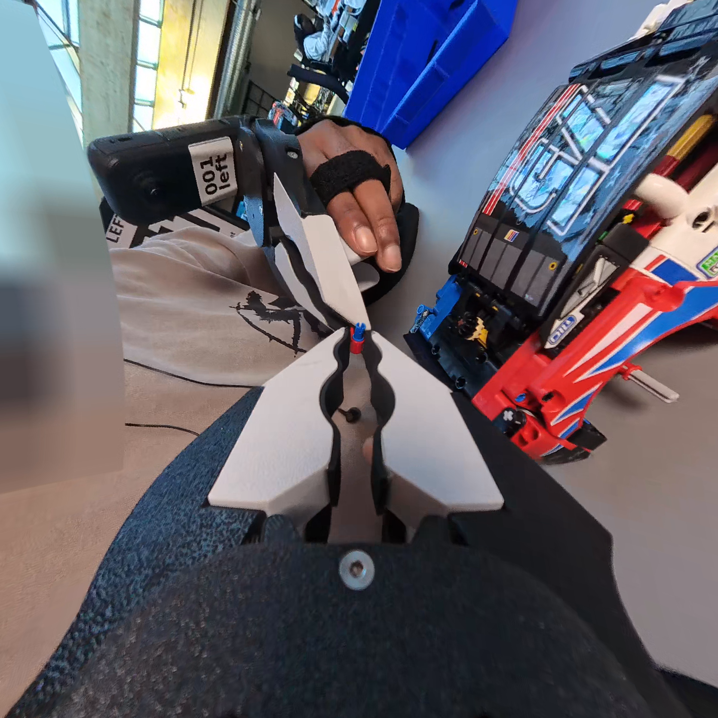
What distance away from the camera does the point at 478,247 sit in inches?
6.17

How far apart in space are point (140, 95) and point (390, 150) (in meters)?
6.847

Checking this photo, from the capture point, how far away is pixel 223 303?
0.324 meters

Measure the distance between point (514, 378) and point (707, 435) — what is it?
0.067 m

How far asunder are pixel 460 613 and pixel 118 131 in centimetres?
632.7

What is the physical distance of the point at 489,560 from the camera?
5.1 cm

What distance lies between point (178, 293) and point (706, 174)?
37.4 centimetres

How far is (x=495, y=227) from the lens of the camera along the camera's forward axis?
0.476 feet

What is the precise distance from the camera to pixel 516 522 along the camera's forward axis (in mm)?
60

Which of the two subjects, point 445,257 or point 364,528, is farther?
point 445,257

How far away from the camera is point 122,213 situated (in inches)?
7.03

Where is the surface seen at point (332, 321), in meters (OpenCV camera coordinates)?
(-0.014, -0.021, 0.164)

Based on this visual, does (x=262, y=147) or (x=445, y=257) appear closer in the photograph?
(x=262, y=147)

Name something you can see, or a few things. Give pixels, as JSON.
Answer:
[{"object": "blue bin", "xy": [427, 58]}]

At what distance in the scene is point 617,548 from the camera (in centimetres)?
12.1

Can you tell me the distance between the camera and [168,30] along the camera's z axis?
463.6 cm

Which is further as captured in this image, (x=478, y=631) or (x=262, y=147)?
(x=262, y=147)

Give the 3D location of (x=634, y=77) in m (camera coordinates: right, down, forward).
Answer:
(0.095, -0.097, 0.104)
